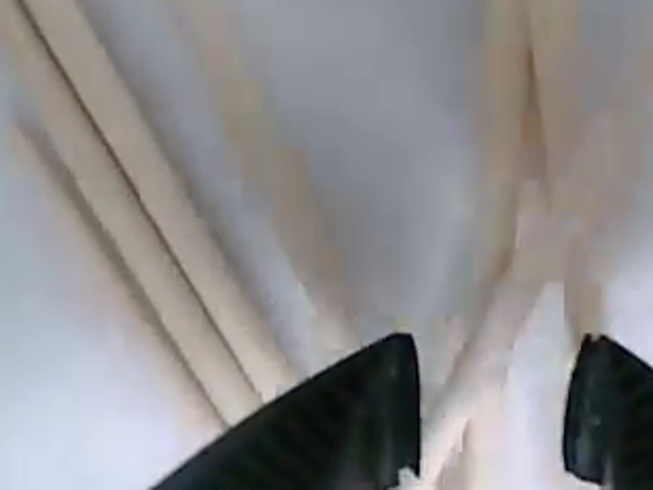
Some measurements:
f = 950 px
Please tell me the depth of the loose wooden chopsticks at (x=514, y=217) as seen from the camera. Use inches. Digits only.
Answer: 5.7
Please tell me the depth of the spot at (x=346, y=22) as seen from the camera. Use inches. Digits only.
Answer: 5.2
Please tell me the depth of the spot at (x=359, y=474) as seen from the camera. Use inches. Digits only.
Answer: 4.5
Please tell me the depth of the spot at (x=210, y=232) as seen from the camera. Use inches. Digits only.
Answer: 5.9
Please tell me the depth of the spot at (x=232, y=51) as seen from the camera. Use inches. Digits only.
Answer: 5.3
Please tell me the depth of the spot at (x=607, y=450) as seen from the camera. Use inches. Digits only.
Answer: 4.2
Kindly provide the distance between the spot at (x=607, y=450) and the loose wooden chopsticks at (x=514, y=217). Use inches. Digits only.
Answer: 1.8
